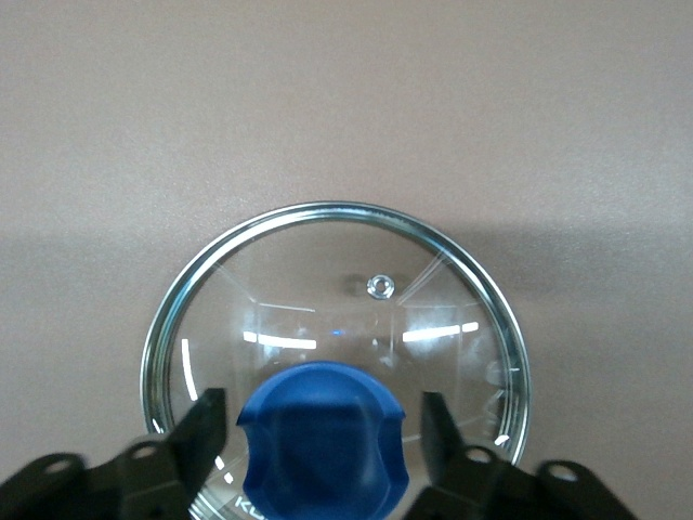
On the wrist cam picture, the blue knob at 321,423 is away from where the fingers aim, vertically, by 1.4 centimeters up.
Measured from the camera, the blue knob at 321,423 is 13.4 centimeters away.
